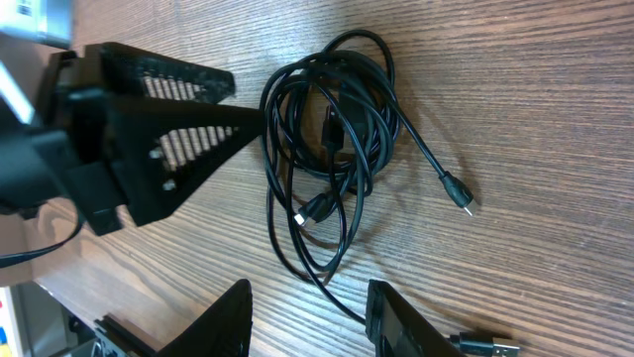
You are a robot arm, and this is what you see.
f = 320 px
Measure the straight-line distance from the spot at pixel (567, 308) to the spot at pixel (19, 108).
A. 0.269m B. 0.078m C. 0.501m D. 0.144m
A

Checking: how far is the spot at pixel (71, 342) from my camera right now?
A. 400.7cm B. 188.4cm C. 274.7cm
B

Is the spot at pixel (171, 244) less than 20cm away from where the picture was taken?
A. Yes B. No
B

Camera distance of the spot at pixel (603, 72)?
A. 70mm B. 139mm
B

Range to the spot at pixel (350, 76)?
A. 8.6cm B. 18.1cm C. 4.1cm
B

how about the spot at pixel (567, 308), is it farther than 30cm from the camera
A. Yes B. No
B

